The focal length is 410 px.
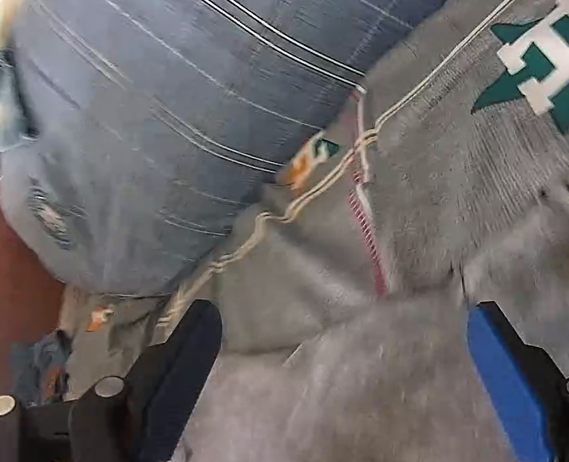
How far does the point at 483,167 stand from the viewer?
0.162 metres

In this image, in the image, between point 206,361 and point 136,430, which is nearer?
point 136,430

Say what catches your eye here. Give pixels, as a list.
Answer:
- pants [367, 424]

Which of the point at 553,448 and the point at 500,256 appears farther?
the point at 500,256

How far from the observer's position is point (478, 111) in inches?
6.88

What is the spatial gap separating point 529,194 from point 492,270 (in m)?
0.033

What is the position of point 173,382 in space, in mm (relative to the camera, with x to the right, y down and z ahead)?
(-24, 33, 82)

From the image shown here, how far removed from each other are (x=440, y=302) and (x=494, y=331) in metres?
0.073

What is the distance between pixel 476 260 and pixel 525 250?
0.077 feet

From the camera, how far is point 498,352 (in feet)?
0.272

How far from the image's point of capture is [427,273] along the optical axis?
170mm

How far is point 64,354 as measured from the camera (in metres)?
0.740

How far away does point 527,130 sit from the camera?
0.146m

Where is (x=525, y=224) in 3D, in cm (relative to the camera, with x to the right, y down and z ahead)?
(8.8, -0.1, 13.3)

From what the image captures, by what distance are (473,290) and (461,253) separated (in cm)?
1.9

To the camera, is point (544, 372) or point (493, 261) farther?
point (493, 261)

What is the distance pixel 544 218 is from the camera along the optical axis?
0.125m

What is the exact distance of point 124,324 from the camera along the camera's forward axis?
666 millimetres
